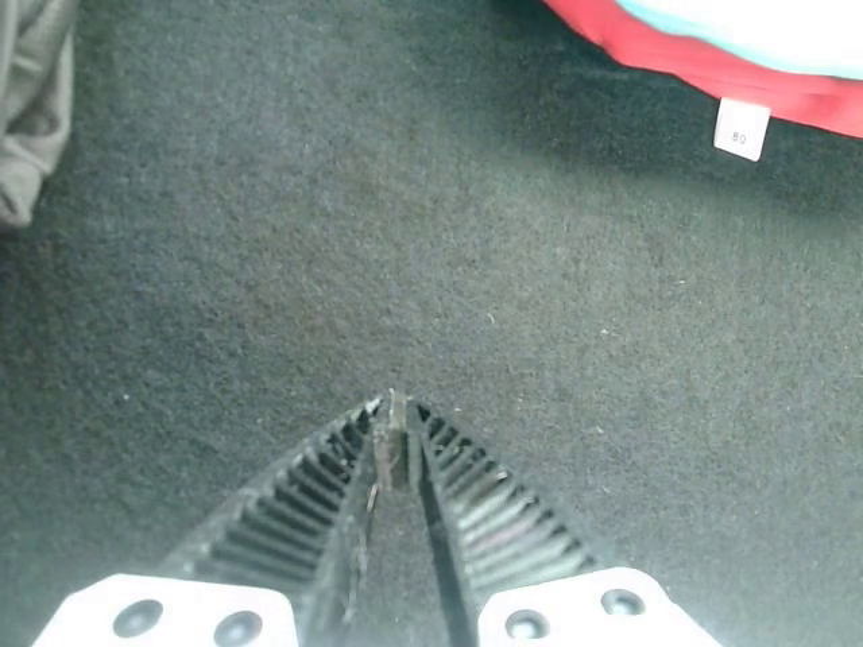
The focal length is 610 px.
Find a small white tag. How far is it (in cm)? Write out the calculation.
Position in the image: (740, 131)
Edges: (734, 154), (746, 103)
Span in the image = √((746 - 734)² + (154 - 103)²) = 52 px
Physical span ≈ 1.5 cm
Depth = focal length × physical span / span in the image = 610 × 1.5 / 52 = 17.6 cm
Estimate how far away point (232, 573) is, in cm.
8.2
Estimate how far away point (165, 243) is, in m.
0.142
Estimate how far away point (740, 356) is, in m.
0.169
